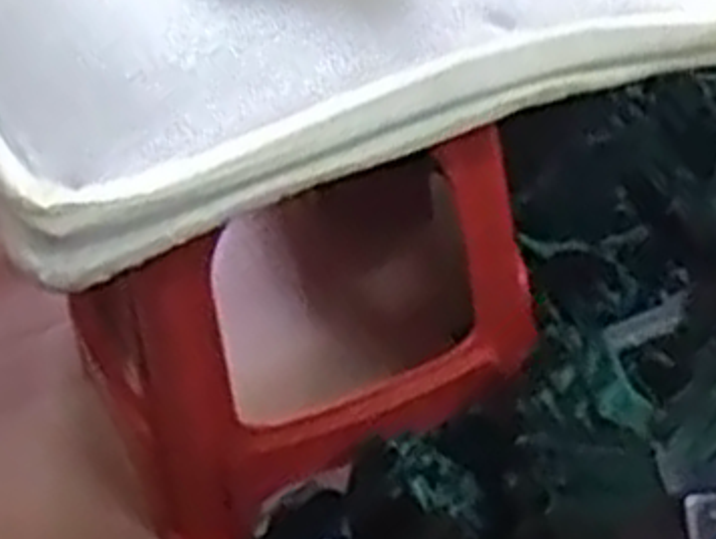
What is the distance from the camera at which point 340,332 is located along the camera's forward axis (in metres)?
1.384

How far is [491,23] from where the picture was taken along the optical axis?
2.993 ft

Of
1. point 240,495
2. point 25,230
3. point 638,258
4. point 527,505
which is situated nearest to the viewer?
point 25,230

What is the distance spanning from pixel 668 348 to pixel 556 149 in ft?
0.655

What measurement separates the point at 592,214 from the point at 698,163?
0.351 feet

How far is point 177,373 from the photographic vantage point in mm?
1110

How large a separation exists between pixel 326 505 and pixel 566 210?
32.8 centimetres

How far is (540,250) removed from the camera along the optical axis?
49.32 inches

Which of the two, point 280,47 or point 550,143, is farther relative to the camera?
point 550,143

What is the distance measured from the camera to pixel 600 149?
49.12 inches

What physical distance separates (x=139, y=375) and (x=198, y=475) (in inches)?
3.57

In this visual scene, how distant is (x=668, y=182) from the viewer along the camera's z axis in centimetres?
128.3

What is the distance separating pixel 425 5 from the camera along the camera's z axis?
91.4 cm

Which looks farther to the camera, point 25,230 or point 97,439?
point 97,439

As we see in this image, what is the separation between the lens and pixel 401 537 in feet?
3.595

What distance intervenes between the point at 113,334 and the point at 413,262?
366 mm

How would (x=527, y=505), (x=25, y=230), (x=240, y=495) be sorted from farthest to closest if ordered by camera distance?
(x=240, y=495), (x=527, y=505), (x=25, y=230)

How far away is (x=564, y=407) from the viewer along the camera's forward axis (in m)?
1.007

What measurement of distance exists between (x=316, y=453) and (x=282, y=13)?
368mm

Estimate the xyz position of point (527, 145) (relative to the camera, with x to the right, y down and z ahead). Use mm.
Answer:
(139, -101, 1209)

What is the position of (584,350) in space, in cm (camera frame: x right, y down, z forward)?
(15.7, 5.6, 101.7)

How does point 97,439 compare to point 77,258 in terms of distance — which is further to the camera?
point 97,439

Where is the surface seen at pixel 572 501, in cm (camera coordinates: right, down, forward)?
(14.2, 15.4, 97.3)
